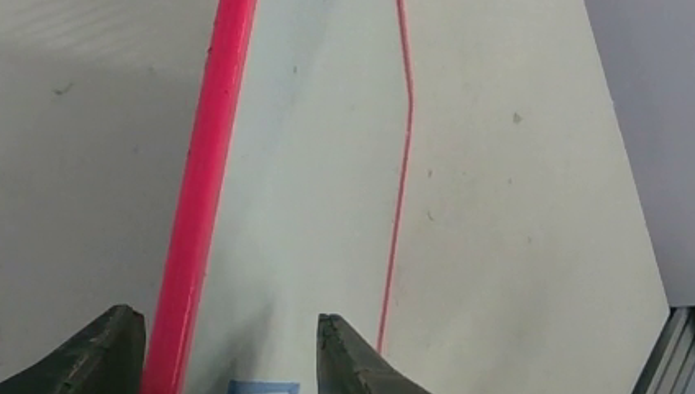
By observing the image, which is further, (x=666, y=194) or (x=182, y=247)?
(x=666, y=194)

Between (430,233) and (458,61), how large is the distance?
13.1 centimetres

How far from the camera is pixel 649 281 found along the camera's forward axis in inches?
30.54

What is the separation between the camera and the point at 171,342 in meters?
0.113

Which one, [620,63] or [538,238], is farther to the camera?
[620,63]

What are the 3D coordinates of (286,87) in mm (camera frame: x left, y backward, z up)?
(13, -151, 23)

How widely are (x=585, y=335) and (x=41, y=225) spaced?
0.514 meters

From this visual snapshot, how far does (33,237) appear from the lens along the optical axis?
277mm

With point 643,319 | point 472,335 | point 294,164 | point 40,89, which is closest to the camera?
point 294,164

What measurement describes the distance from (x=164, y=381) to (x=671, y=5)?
0.712 metres

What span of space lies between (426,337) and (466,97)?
0.581 ft

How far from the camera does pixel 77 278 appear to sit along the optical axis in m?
0.290

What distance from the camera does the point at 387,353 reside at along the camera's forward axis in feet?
1.456

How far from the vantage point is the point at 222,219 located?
12.4cm

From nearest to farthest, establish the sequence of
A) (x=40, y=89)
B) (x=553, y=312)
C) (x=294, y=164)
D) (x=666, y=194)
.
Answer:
1. (x=294, y=164)
2. (x=40, y=89)
3. (x=553, y=312)
4. (x=666, y=194)

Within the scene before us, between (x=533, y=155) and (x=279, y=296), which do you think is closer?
(x=279, y=296)

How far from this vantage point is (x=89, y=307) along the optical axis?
0.293 metres

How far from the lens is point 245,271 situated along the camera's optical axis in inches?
5.38

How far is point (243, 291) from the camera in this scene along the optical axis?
0.137 meters

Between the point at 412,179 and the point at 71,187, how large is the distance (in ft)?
0.803

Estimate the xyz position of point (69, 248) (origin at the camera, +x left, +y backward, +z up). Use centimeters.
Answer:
(11.8, -28.8, -2.2)

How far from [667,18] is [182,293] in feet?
2.316

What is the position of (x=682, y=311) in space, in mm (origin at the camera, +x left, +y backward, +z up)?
(-372, -844, -130)
